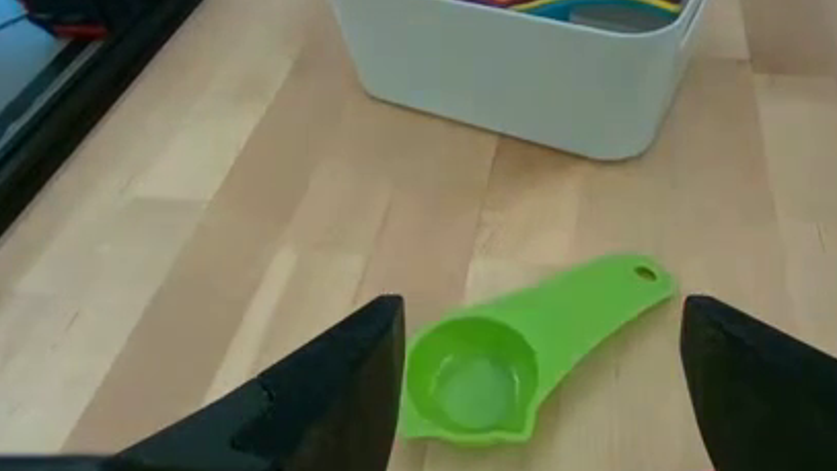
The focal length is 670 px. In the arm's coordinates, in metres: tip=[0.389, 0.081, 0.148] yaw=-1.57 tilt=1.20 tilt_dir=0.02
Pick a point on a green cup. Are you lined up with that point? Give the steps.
Green cup: at (515, 365)
Spot straight below the gripper: below the picture
Gap right in the picture ≈ -0.003 m
Gap up in the picture ≈ 0.080 m
Picture right, in the arm's axes = (cos(yaw), sin(yaw)) = (cos(-1.57), sin(-1.57)) = (0.001, -1.000)
Picture up, in the arm's axes = (-sin(yaw), cos(yaw)) = (1.000, 0.001)
Move = gap right × picture right + gap up × picture up = -0.003 × (0.001, -1.000) + 0.080 × (1.000, 0.001) = (0.080, 0.003) m
New position = tip + move = (0.389, 0.081) + (0.080, 0.003) = (0.469, 0.084) m
Length of the move = √(0.080² + 0.003²) = 0.080 m
Lined up (within 0.02 m)? 0.080 ≥ 0.02, so no
